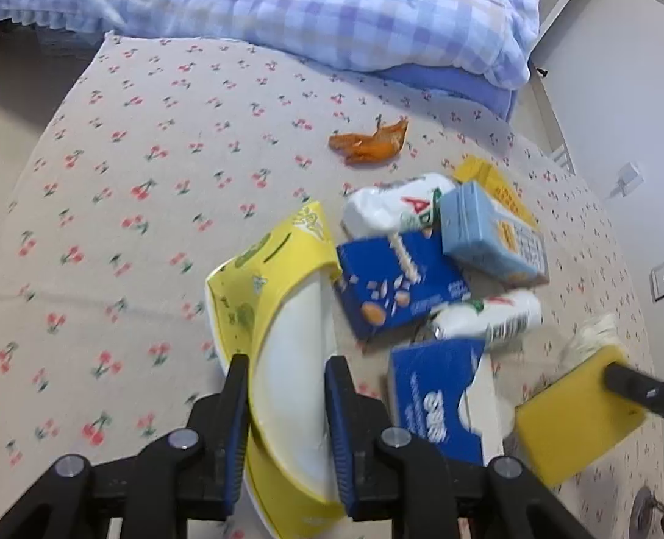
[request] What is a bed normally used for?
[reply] Sleeping or resting.
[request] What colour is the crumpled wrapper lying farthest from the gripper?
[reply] It is orange.
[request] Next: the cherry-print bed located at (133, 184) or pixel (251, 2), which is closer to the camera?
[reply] The cherry-print bed located at (133, 184).
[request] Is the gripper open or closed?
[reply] The gripper is partly open, with its jaws around a yellow and white item.
